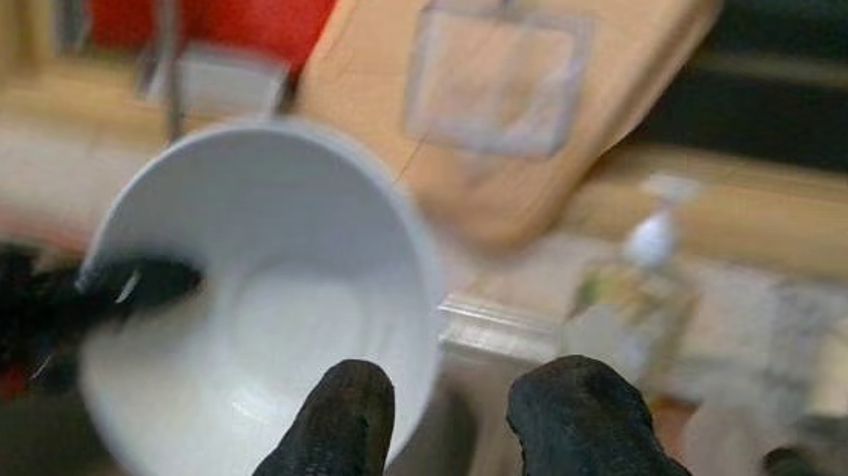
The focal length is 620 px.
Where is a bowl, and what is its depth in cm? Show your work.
Location: (314, 252)
Opposite edges: (82, 372), (432, 247)
Size in the image = √((432 - 82)² + (372 - 247)²) = 372 px
True size ≈ 17.1 cm
Depth = focal length × true size / size in the image = 620 × 17.1 / 372 = 28.5 cm
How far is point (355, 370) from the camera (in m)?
0.10
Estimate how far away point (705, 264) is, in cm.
50.8
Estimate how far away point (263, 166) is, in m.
0.29
